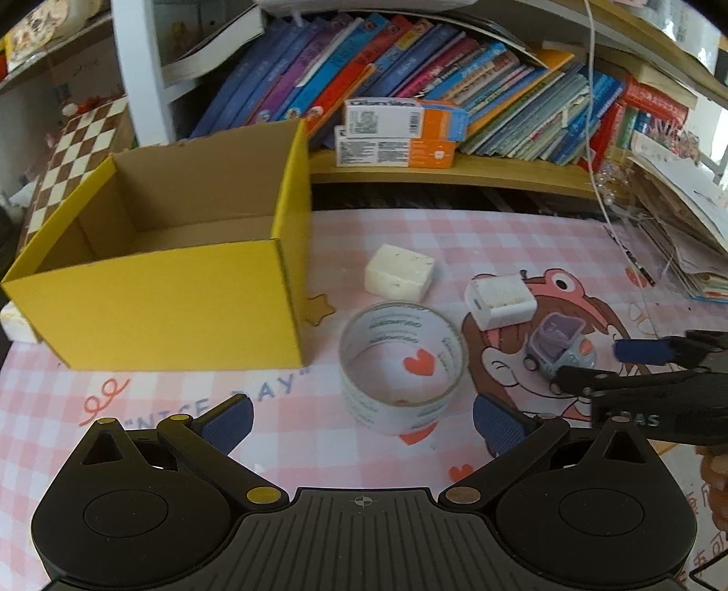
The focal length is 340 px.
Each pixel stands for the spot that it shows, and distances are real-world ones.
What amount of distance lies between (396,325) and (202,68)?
1.138ft

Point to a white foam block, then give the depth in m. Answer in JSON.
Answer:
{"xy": [399, 272], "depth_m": 0.279}

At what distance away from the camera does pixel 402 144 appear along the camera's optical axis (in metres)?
0.364

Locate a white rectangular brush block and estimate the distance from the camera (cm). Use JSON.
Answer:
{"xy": [499, 296], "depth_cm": 26.6}

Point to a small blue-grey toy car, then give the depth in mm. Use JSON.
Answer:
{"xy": [560, 348], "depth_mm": 224}

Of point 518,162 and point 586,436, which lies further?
point 518,162

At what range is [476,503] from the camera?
57mm

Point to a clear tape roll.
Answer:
(403, 364)

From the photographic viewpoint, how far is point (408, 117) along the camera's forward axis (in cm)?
33.8

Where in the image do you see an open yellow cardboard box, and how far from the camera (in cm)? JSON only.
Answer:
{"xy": [191, 309], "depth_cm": 18.8}

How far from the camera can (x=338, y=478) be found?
0.196 meters

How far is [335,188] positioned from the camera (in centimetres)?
49.0

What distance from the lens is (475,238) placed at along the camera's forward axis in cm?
36.3

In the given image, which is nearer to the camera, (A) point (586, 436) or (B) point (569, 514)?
(B) point (569, 514)

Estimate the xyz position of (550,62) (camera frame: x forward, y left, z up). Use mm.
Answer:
(318, -254, 344)

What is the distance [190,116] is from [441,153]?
336 mm

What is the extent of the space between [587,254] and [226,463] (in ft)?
1.441

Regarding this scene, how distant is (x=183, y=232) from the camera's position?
1.181 ft

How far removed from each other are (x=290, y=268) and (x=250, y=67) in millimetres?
319

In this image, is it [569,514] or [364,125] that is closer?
[569,514]

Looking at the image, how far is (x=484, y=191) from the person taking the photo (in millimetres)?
578

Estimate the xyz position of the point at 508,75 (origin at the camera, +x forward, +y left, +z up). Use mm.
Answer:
(348, -196, 326)
